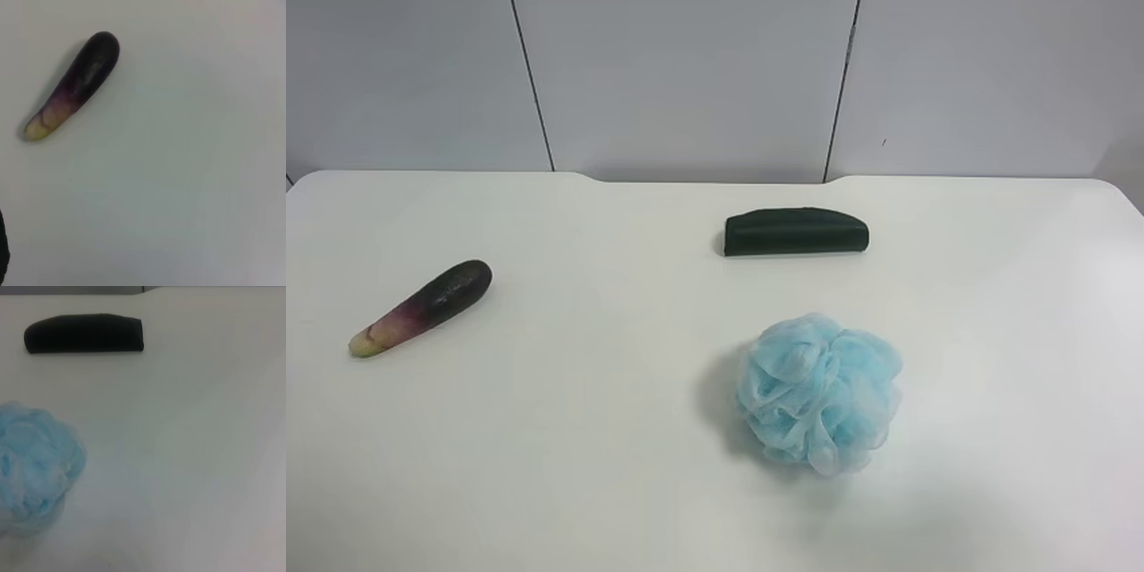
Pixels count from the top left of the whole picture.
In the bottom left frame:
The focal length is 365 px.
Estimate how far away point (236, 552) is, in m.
0.366
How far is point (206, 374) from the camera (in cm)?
50.2
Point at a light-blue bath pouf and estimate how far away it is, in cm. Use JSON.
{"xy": [18, 465], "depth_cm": 32.1}
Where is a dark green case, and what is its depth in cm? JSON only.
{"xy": [84, 334], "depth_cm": 52.0}
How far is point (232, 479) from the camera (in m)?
0.412
